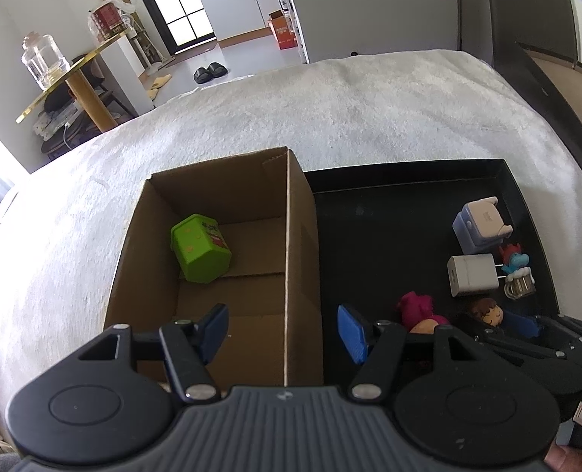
Q1. Checking: how far is the point at (266, 160) from my camera right now?
A1. approx. 25 cm

Q2. Checking: how far is the point at (263, 25) from my camera right now?
A2. approx. 206 cm

Q3. Checking: how far is the point at (478, 338) from my camera right now?
A3. approx. 15 cm

Q4. Checking: how far is the point at (402, 134) from my camera right now?
A4. approx. 38 cm

Q5. Checking: how far is the point at (164, 202) from my camera right now?
A5. approx. 29 cm

Q6. Checking: how far is the point at (444, 204) from my camera right now?
A6. approx. 29 cm

